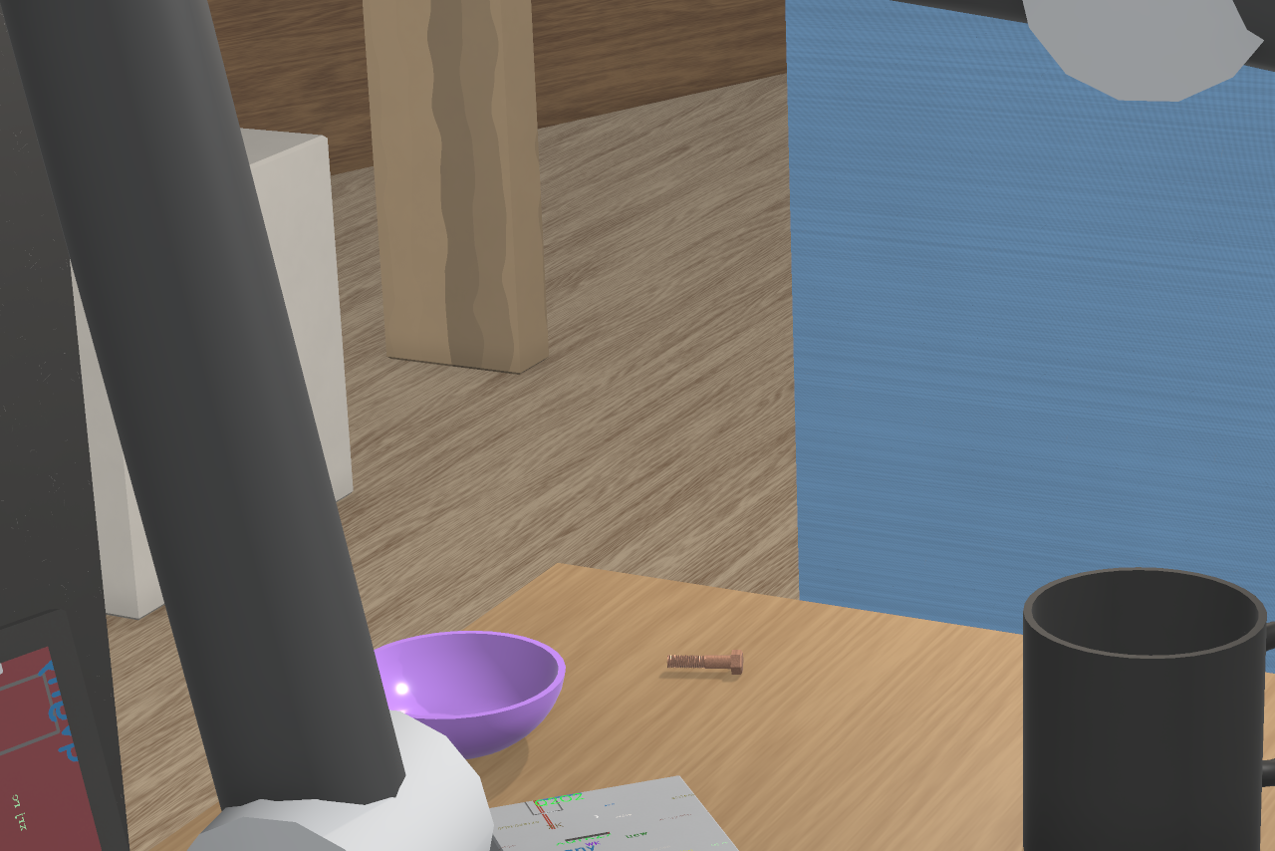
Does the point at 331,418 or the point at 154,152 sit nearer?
the point at 154,152

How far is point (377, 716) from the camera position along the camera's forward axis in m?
0.94

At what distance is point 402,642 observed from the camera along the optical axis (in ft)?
4.25

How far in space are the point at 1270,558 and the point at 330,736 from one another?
2.645ft

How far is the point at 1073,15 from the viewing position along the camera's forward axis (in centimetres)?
87.8

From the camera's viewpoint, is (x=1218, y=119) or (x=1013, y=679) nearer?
(x=1013, y=679)

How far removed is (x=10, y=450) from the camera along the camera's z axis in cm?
153.2

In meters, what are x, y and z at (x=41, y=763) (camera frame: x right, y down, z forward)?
(-0.173, 0.098, 0.888)

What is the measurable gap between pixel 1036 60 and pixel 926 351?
176mm

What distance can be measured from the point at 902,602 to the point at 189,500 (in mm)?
870

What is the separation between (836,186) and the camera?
1661mm

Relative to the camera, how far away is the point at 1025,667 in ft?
3.70

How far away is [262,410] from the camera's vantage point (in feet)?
2.95

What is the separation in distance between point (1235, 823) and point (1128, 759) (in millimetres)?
52

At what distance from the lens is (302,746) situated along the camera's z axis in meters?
0.92

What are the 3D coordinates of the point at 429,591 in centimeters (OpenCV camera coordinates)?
(-21.7, 17.3, 320.6)

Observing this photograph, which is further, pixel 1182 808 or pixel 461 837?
pixel 1182 808
